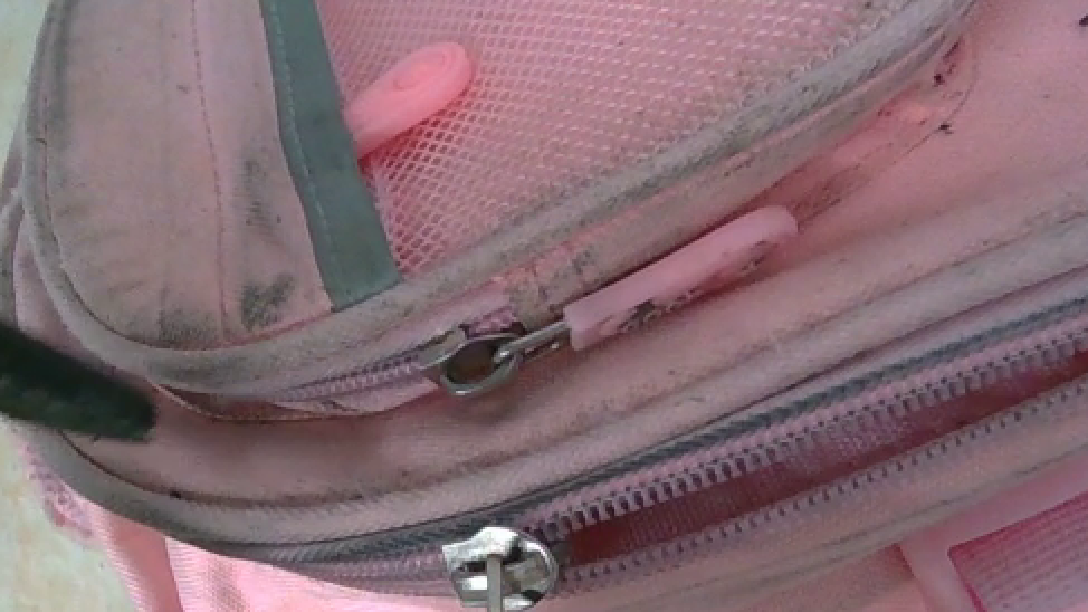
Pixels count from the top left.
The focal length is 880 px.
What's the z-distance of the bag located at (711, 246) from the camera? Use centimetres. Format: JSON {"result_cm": 10.6}
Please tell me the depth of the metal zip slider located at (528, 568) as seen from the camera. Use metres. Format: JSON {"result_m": 0.107}
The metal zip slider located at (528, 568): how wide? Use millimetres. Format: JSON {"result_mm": 13}
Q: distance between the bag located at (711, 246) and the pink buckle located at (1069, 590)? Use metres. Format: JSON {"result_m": 0.070}
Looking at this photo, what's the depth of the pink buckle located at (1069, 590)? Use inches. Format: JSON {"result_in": 4.7}
